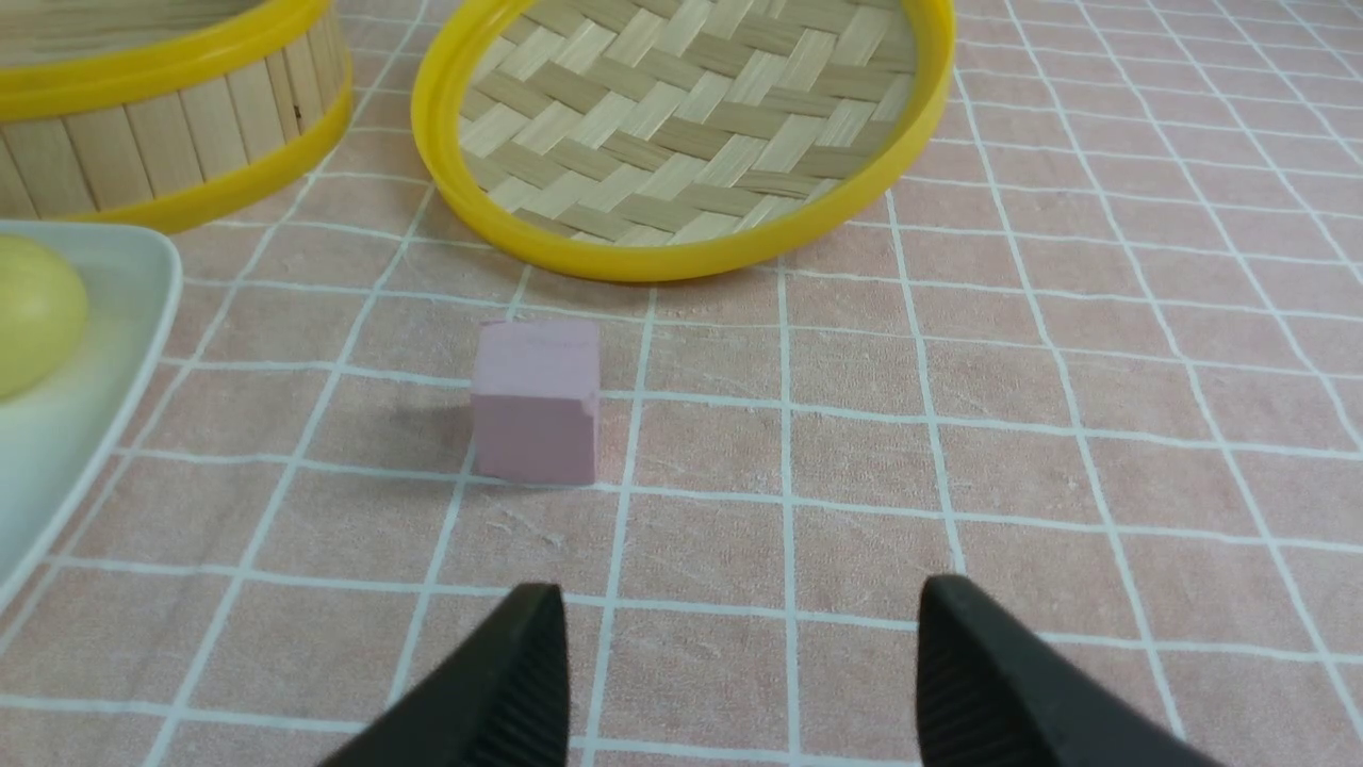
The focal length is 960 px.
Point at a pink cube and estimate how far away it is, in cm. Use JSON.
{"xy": [536, 403], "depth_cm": 26.5}
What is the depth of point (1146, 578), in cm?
27.4
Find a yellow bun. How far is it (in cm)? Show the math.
Location: (32, 313)
Opposite edges: (45, 246), (45, 381)
Apparent size = 381 - 246 = 135 px
Actual size ~ 4.1 cm
Depth = focal length * actual size / apparent size = 960 * 4.1 / 135 = 29.2 cm
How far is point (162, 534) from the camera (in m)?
0.265
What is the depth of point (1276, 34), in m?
0.581
